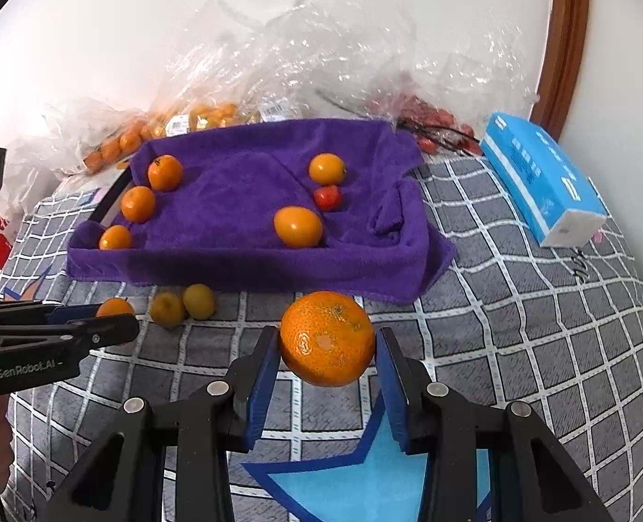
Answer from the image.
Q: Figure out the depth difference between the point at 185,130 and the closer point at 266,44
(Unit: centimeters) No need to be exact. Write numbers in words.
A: five centimetres
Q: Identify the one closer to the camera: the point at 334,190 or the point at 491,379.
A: the point at 491,379
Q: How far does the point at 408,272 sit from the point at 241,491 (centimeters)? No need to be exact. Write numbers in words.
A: seventeen centimetres
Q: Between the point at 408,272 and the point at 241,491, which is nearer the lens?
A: the point at 241,491
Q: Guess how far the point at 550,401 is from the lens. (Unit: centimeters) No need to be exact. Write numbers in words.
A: thirteen centimetres
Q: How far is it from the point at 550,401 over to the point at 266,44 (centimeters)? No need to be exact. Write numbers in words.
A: forty-nine centimetres
